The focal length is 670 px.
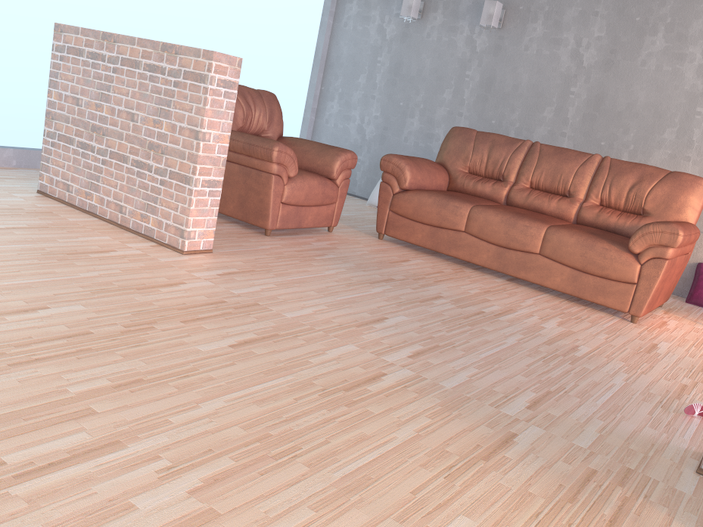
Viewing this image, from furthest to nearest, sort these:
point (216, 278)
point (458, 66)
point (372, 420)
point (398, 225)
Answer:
1. point (458, 66)
2. point (398, 225)
3. point (216, 278)
4. point (372, 420)

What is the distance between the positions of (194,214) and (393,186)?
1888mm

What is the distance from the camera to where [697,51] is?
210 inches

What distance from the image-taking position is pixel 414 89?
6826mm

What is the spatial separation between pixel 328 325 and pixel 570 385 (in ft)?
3.44

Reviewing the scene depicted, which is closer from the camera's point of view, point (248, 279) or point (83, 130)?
point (248, 279)

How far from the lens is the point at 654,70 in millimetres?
5519

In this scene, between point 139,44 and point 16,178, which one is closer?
point 139,44

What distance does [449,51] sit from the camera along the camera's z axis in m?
6.58

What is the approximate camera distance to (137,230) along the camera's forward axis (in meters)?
3.78

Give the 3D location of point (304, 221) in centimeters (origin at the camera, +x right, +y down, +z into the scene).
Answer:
(-33, -29, 468)

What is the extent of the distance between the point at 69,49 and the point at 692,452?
152 inches

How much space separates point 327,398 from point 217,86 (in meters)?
1.91

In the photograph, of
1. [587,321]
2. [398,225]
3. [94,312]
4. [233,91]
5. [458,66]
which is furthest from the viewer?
[458,66]

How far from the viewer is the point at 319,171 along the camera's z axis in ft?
15.9

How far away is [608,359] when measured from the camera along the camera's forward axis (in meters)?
3.26

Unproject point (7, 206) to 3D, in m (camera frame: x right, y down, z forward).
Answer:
(-1.94, -0.32, 3.81)

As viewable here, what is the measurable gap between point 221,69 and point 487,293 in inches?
79.7

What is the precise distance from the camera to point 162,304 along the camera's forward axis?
276 cm

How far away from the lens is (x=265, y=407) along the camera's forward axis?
2.05m

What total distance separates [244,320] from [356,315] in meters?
0.60

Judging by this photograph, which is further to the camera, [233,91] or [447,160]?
[447,160]

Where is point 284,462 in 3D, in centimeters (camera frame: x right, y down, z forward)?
(-17, 52, 176)
